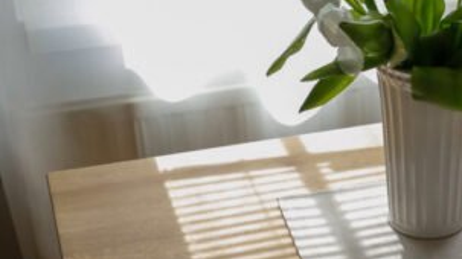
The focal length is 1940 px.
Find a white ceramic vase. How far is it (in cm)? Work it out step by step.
Pixel: (424, 159)
Edge pixels: (407, 72), (438, 236)
Apparent span = sqrt((438 - 407)^2 + (236 - 72)^2) = 167 px
True span: about 21.2 cm
Distance from the camera = focal length * true span / apparent span = 1940 * 21.2 / 167 = 246.3 cm
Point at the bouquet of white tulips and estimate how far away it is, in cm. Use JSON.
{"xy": [420, 8], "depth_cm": 236.2}
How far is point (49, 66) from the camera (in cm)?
284.2
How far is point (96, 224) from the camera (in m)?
2.56
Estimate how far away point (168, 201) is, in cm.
261.0
